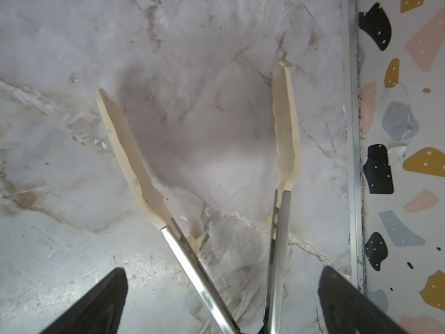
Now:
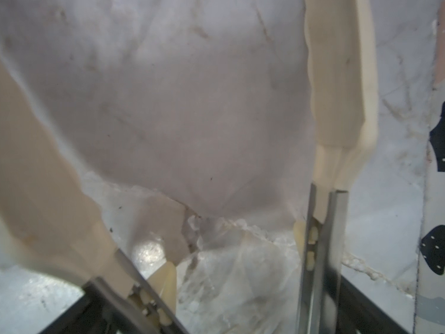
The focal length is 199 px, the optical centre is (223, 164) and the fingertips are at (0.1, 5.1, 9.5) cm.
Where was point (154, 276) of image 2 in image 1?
[187, 238]
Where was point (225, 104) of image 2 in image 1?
[230, 144]
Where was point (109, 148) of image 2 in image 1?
[166, 165]
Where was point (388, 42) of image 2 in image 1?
[318, 115]
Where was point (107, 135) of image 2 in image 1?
[166, 157]
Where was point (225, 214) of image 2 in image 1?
[227, 207]
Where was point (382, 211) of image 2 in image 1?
[324, 213]
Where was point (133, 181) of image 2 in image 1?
[176, 184]
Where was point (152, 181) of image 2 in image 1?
[187, 185]
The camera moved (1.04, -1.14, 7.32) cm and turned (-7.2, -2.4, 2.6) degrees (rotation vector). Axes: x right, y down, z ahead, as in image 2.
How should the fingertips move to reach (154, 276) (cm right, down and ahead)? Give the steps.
Same point in image 1: (187, 238)
Lens distortion: small
Without the rotation = (187, 238) rotated by (7.2, 2.4, -2.6) degrees = (199, 212)
Parallax in y = 212 - 276 = -64 px
Pixels from centre = 212 - 164 = 48 px
Depth = (focal length * move down - pixels from centre * move ahead) / parallax = (199 * (-1.14) - 48 * 7.32) / (-64) = (-226.86 - 351.36) / (-64) = -578.22 / (-64) = 9.0 cm
Right of the camera: about -3.2 cm
Down from the camera: about 4.7 cm
Offset = (right, down, depth) - fingertips = (-3.2, 4.7, 9.0) - (0.1, 5.1, 9.5) = (-3.3, -0.4, -0.5) cm
Between the fingers? maybe
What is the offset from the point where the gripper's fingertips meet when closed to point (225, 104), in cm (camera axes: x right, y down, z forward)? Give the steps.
Same point in image 1: (230, 144)
Lens distortion: small, but non-square pixels can throw off triangulation
Depth: about 9.2 cm
Right of the camera: about 0.1 cm
Down from the camera: about -2.6 cm
Offset = (right, down, depth) - fingertips = (0.1, -2.6, 9.2) - (0.1, 5.1, 9.5) = (0.0, -7.7, -0.3) cm
Between the fingers? no
